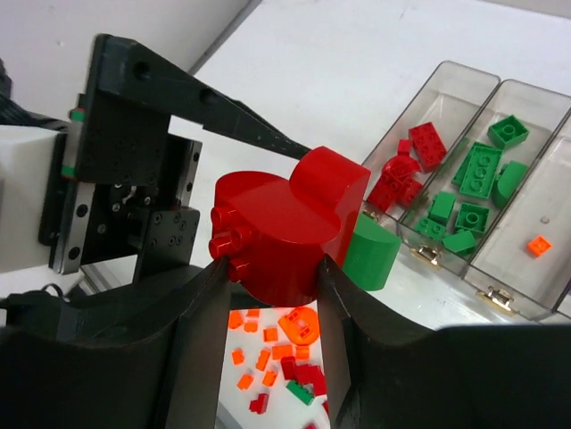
<question>Please report the distance between the lens and point (97, 276). I need it in inches. Answer in JSON.</question>
<answer>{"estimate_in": 21.6}</answer>
<question>Please report the distance between the lens and point (522, 158). I need it in inches. Answer in JSON.</question>
<answer>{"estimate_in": 17.0}</answer>
<question>Please report the distance between the lens and point (427, 365). I need it in inches. Answer in JSON.</question>
<answer>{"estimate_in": 1.5}</answer>
<question>Please report the distance between the lens and point (479, 322). I need it in inches. Answer in JSON.</question>
<answer>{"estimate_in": 14.9}</answer>
<question>Please report the distance between the lens and point (348, 302). I need it in inches. Answer in JSON.</question>
<answer>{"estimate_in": 3.6}</answer>
<question>Please report the distance between the lens and point (219, 206). I need it in inches. Answer in JSON.</question>
<answer>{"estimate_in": 5.6}</answer>
<question>From this vantage point, how far off is point (377, 122)? I need it in inches. Answer in JSON.</question>
<answer>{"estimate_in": 20.4}</answer>
